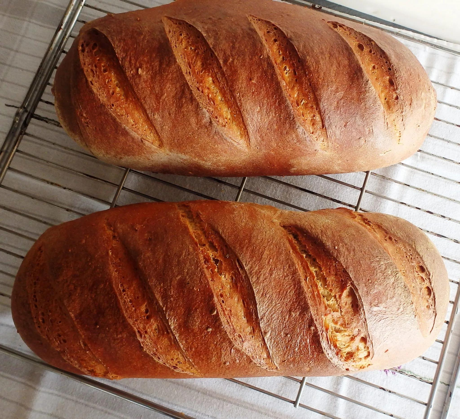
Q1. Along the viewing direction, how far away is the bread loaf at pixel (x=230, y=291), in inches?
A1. 13.1in.

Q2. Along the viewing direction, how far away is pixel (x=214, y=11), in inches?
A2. 14.3in.

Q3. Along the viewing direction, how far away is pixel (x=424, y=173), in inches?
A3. 17.2in.

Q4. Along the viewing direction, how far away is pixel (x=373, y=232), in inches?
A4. 14.0in.

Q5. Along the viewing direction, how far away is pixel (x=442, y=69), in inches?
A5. 17.5in.

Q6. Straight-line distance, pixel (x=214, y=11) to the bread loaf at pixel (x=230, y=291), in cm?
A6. 20.5cm.

